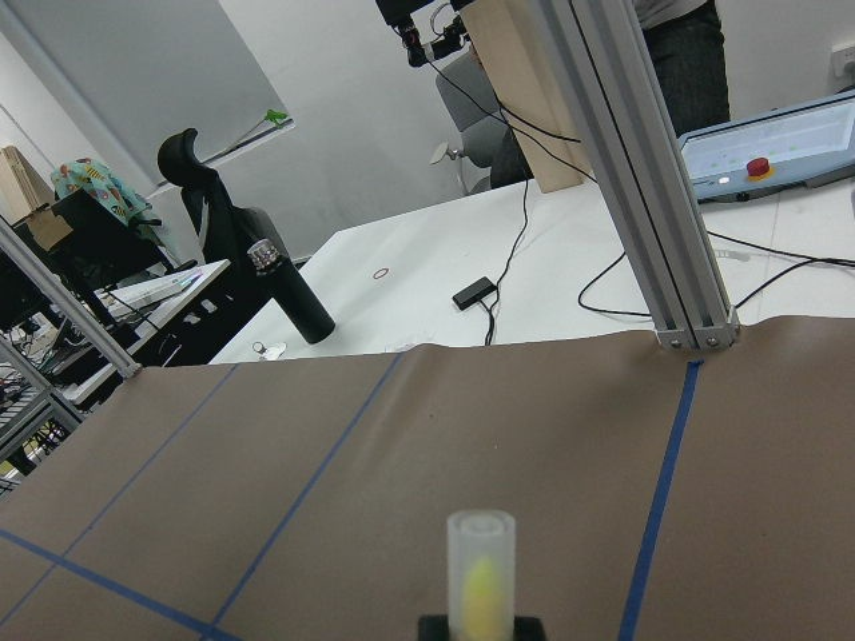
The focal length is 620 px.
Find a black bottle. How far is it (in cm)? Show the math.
Pixel: (281, 277)
Edges: (256, 243), (322, 339)
Span in pixels = sqrt((322 - 256)^2 + (339 - 243)^2) = 116 px
Physical span ≈ 23.1 cm
Distance from the camera = focal length * physical span / span in pixels = 620 * 23.1 / 116 = 123.5 cm
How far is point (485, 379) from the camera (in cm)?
70.3
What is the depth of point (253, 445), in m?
0.85
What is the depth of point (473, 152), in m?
2.44
